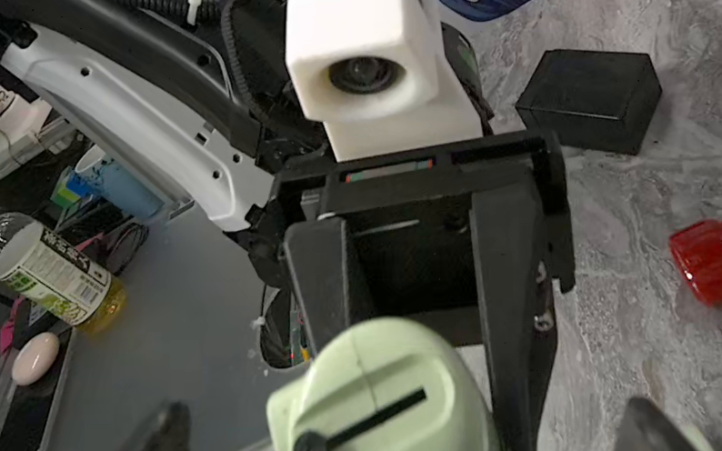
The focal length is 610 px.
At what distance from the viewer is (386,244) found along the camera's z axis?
0.652ft

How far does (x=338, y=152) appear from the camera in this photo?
8.27 inches

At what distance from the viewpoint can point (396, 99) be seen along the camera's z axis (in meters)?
0.176

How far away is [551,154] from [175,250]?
679mm

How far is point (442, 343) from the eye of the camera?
0.404ft

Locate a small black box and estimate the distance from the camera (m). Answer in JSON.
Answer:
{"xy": [590, 98], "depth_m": 0.497}

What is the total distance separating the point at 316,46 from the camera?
15.6 cm

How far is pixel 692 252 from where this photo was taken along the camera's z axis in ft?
1.280

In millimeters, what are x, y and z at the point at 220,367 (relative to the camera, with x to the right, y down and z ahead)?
(-133, 121, 643)

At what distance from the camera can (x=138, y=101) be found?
1.341 ft

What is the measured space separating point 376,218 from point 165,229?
2.286 feet

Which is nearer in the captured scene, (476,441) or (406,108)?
(476,441)

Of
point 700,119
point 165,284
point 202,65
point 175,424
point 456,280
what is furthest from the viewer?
point 165,284

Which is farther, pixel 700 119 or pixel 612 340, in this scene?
pixel 700 119

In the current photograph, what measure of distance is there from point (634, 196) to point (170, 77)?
0.357 metres

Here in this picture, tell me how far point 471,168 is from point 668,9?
482 mm

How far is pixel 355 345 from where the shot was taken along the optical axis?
0.406 feet

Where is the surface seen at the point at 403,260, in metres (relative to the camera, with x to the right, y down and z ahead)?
(0.014, 0.009, 0.201)
